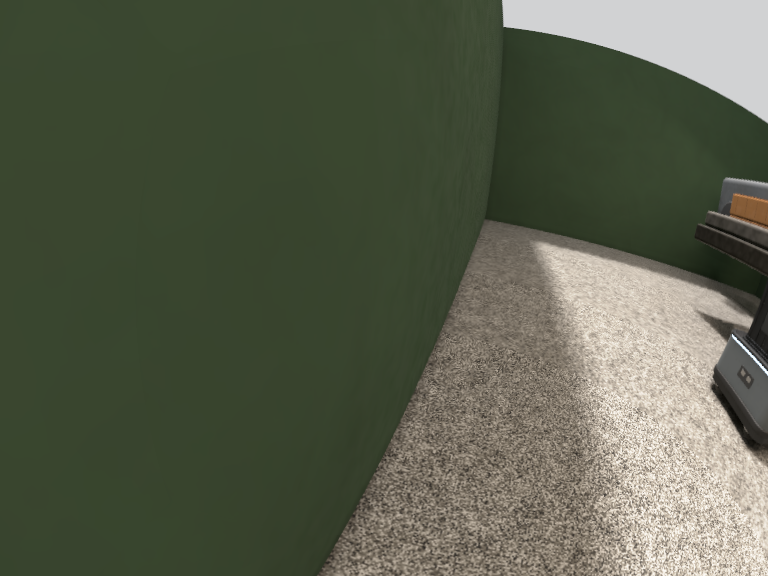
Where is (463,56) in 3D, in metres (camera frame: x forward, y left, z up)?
(0.549, -0.174, 0.507)

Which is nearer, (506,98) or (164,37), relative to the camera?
(164,37)

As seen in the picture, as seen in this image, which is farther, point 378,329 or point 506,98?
point 506,98

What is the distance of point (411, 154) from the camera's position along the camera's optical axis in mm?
349

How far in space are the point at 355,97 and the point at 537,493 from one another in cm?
72.1

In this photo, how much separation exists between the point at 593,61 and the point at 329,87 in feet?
13.319

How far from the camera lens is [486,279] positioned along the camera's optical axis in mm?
1638

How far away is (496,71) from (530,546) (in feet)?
8.445

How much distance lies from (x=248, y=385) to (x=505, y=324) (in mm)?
1169

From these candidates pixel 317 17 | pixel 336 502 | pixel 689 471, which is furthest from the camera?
pixel 689 471

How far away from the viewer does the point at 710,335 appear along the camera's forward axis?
115.6 cm

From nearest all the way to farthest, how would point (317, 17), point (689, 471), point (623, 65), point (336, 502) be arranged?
1. point (317, 17)
2. point (336, 502)
3. point (689, 471)
4. point (623, 65)

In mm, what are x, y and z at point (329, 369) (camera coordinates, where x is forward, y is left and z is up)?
(260, 46, -69)

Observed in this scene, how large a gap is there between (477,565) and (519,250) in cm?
227.8

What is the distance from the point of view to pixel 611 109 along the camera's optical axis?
98.59 inches

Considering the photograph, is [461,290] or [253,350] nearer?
[253,350]

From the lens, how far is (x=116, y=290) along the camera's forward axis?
0.078 m

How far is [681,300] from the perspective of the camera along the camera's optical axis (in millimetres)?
1659

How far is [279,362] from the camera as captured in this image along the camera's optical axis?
7.30 inches

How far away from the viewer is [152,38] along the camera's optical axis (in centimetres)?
6.0

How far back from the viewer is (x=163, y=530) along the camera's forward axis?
0.097 m

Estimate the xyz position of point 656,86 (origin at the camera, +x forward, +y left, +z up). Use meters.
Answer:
(2.138, -3.143, 2.324)

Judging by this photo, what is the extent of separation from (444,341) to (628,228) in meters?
3.358
